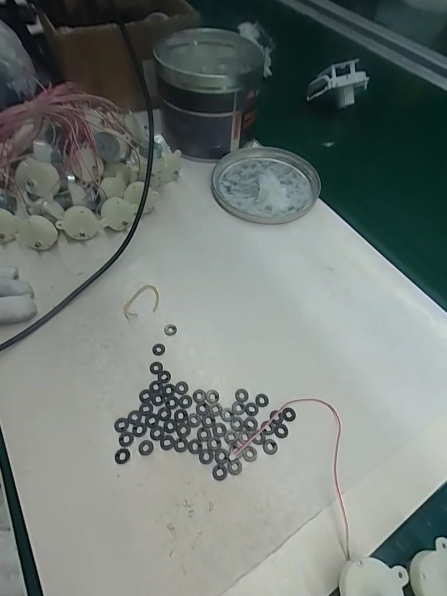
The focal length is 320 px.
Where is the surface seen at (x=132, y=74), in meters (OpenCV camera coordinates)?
(-0.107, -0.263, 0.383)

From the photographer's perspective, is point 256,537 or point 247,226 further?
point 247,226

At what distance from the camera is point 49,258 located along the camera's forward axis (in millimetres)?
328

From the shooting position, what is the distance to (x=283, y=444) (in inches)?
9.58

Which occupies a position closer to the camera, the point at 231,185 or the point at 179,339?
the point at 179,339

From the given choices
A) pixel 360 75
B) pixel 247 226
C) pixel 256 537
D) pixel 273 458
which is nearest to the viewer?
pixel 256 537

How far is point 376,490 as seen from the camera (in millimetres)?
231

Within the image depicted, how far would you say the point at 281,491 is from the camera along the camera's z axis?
226 millimetres

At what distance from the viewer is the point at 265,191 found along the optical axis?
383 millimetres

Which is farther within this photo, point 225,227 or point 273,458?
point 225,227

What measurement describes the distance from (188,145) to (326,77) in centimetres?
24.8

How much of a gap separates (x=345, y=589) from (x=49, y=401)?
0.23 metres

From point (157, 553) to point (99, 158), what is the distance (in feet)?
1.12

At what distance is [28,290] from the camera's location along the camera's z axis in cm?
29.6

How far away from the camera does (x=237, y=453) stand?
9.36 inches

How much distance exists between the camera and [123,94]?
0.47 metres

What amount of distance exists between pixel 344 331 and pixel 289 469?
131 millimetres

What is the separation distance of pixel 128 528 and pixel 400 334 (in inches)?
10.49

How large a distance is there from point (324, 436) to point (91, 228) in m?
0.29

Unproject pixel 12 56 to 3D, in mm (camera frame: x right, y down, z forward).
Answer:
(-281, -321, 432)

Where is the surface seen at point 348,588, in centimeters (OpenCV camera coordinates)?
(7.0, 16.4, 18.3)

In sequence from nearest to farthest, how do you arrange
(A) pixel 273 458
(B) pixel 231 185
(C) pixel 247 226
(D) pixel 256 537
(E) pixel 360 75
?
(D) pixel 256 537
(A) pixel 273 458
(C) pixel 247 226
(B) pixel 231 185
(E) pixel 360 75

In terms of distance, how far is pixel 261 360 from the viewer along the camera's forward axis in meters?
0.28
